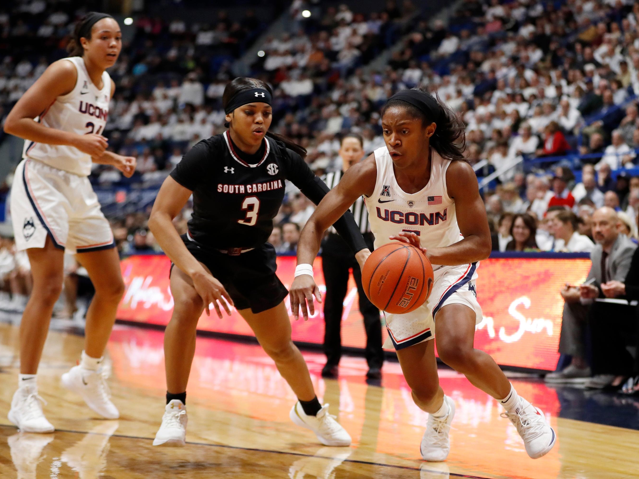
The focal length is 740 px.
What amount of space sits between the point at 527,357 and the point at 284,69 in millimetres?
16367

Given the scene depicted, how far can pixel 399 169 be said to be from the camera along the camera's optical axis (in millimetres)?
3601

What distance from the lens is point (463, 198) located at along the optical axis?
3.48 meters

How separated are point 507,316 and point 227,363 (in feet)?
8.88

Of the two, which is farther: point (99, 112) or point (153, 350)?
point (153, 350)

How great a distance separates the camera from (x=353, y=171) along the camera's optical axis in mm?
3554

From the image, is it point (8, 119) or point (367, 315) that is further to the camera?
point (367, 315)

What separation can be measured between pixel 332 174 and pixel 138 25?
67.8 ft

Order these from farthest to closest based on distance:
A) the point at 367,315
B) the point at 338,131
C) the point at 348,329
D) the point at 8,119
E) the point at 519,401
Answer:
the point at 338,131 > the point at 348,329 > the point at 367,315 > the point at 8,119 > the point at 519,401

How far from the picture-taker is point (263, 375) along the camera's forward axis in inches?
256

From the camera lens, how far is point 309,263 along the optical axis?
329 centimetres

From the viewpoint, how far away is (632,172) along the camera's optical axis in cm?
1043

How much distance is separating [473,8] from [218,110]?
24.4ft

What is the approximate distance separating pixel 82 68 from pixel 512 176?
875 centimetres

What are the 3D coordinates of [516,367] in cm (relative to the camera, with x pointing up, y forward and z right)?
(-111, 643, 170)

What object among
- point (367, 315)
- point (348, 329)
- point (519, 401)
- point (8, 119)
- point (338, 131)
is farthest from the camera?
point (338, 131)

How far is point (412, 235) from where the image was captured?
328 cm

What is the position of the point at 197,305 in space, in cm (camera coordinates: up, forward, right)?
(-33, 365, -60)

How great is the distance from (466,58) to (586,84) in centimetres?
481

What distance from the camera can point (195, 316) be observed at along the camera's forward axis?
3642 millimetres

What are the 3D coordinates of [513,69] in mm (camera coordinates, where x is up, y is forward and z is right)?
(3488, 15302, 3980)

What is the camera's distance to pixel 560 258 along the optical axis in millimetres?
6489
